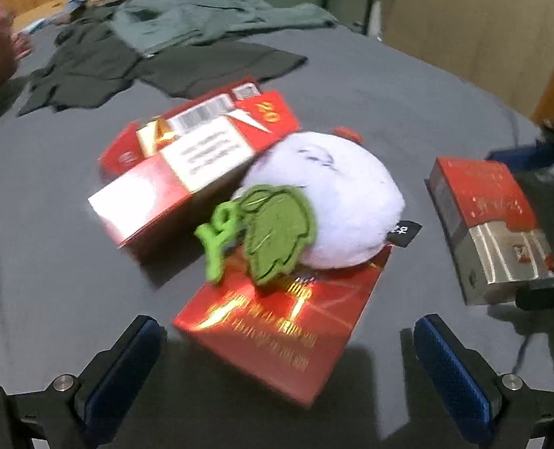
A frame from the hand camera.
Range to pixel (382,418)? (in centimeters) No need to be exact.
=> 11 cm
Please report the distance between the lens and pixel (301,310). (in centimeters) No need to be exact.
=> 11 cm
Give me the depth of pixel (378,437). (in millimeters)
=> 109 mm
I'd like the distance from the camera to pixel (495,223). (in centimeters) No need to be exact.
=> 15 cm
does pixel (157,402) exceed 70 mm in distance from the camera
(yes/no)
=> yes
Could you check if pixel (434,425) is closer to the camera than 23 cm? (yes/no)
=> yes
